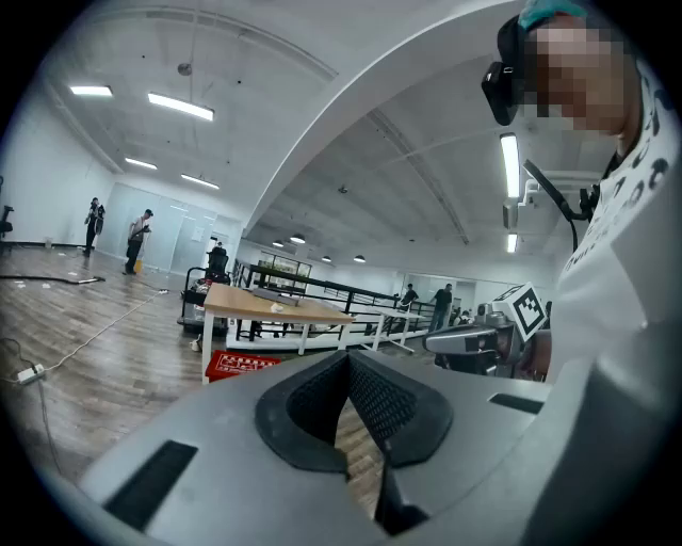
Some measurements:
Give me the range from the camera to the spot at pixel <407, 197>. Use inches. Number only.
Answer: 152.1
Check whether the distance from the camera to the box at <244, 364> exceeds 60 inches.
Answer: nope
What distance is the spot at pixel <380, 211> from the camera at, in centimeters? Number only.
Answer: 497.8
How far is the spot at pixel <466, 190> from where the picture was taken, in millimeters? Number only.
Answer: 2738
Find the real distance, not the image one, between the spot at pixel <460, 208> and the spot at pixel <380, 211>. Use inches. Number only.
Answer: 93.9
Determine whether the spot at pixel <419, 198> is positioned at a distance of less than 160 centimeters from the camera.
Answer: nope
